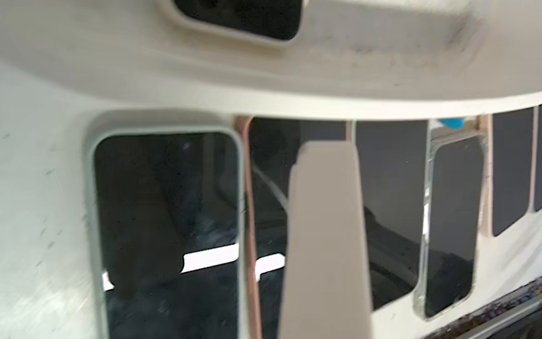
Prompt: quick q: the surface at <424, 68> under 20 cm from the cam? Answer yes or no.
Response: No.

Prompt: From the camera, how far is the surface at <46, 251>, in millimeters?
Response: Its depth is about 211 mm.

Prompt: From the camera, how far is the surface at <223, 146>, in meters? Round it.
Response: Close to 0.24 m.

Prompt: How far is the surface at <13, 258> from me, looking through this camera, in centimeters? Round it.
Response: Maybe 21 cm.

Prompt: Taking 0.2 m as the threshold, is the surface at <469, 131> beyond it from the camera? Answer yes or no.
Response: Yes.

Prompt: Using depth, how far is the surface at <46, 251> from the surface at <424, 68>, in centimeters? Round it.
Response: Estimated: 25 cm.

